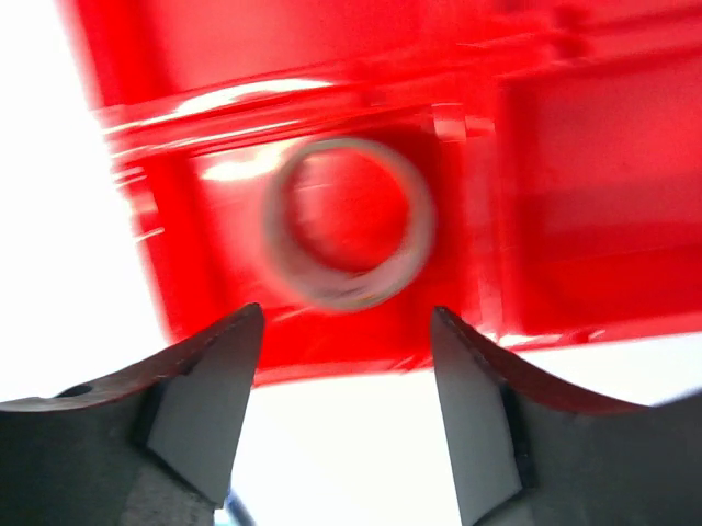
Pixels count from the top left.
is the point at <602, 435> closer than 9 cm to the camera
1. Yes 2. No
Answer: 1.
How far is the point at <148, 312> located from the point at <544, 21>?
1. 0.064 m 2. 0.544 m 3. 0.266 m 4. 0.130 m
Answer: 3.
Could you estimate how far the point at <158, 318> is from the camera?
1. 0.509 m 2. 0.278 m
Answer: 2.
